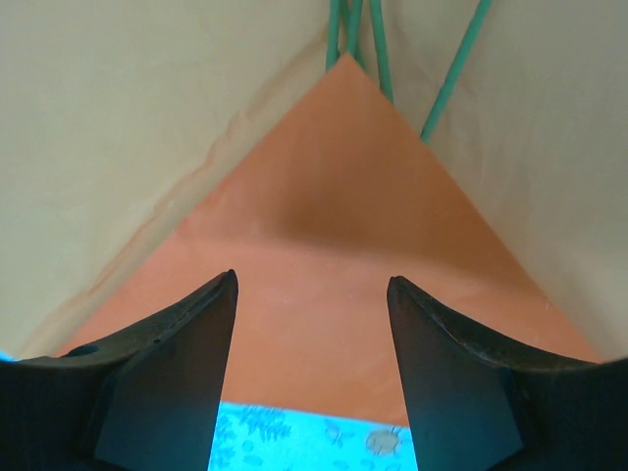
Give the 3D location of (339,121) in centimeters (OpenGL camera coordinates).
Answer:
(1.1, 5.3, -18.3)

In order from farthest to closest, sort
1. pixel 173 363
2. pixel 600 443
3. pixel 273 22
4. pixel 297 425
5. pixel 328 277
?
pixel 297 425, pixel 328 277, pixel 273 22, pixel 173 363, pixel 600 443

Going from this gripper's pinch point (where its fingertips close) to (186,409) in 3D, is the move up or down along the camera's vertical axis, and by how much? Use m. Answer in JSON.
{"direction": "down", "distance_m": 0.024}

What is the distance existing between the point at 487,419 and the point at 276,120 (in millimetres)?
157

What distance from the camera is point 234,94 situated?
186 millimetres

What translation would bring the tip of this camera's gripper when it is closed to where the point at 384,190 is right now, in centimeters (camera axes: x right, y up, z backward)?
(3.5, 4.0, -3.9)

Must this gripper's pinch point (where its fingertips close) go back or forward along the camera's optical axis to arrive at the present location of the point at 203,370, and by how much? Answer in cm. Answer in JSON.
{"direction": "back", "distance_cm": 4.3}

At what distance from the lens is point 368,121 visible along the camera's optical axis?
18.1 centimetres

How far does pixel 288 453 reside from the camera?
23.9 centimetres

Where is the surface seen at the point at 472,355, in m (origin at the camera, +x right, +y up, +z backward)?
(0.030, -0.023, -0.073)

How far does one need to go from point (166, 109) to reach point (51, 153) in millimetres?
73

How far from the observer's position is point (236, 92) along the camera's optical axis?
0.609ft

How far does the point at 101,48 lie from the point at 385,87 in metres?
0.141

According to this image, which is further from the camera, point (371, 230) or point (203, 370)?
point (371, 230)

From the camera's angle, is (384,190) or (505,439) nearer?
(505,439)

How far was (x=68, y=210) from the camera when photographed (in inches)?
8.50

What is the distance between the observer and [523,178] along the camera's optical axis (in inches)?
6.99

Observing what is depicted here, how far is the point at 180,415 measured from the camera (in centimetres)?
8.9

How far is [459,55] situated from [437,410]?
14.4cm

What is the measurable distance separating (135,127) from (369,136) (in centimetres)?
11.9

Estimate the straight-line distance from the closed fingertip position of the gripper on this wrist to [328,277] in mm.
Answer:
56

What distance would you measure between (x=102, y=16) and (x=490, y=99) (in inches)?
7.38

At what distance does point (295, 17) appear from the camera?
17.3 centimetres

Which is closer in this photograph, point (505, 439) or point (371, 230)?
point (505, 439)

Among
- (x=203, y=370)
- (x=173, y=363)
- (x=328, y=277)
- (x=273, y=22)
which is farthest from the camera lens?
(x=328, y=277)

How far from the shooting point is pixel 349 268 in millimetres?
201

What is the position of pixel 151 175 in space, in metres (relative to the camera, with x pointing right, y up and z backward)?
(-0.087, 0.031, -0.203)
